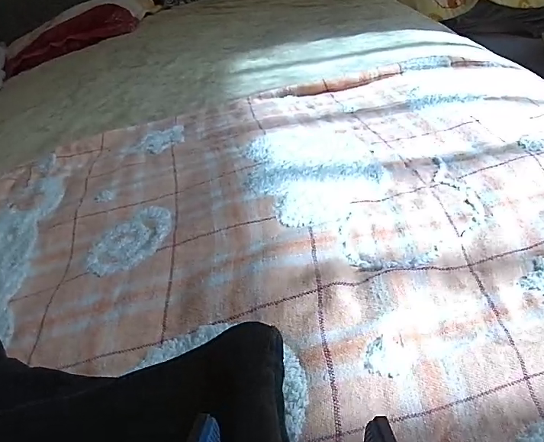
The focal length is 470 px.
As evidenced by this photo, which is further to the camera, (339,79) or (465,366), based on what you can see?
(339,79)

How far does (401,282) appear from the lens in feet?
0.705

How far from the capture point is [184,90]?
1.849 feet

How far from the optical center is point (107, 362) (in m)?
0.210

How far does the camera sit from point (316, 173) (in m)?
0.316

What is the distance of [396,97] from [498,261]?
0.239 m

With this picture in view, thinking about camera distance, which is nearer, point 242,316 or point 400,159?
point 242,316

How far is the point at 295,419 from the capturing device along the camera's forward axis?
0.164 m

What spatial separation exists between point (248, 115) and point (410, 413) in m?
0.338

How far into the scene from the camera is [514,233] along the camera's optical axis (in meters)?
0.229

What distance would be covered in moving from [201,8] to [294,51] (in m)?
0.777

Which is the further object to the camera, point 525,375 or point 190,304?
point 190,304

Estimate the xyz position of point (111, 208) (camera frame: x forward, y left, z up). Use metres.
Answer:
(0.341, 0.121, 0.012)

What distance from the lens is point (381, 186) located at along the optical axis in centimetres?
28.9

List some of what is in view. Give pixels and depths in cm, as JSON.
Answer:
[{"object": "bedspread", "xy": [524, 286], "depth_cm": 19.7}]

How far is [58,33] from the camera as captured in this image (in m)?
1.268

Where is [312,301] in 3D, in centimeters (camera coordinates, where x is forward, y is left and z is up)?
(21.4, -1.9, -3.7)

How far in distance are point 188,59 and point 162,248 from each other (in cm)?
50.9
